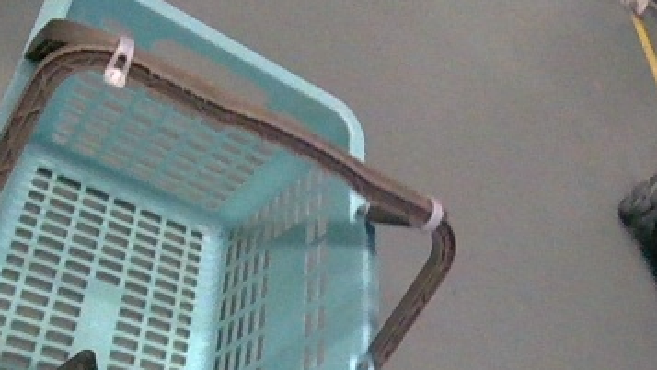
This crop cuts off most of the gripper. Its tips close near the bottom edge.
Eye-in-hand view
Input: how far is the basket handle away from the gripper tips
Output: 31.6 cm.
